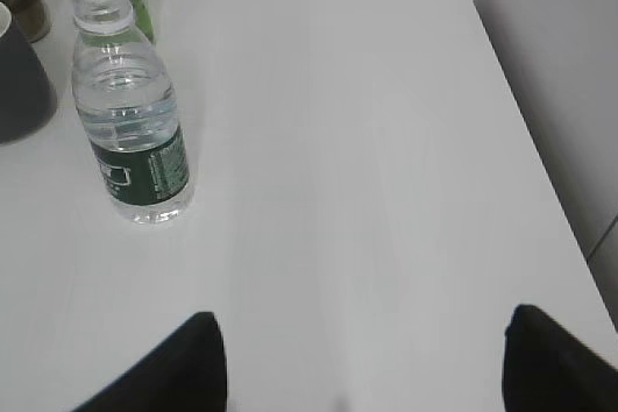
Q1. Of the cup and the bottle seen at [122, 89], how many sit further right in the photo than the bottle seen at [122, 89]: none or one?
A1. none

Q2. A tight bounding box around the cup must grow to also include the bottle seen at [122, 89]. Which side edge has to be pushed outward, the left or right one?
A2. right

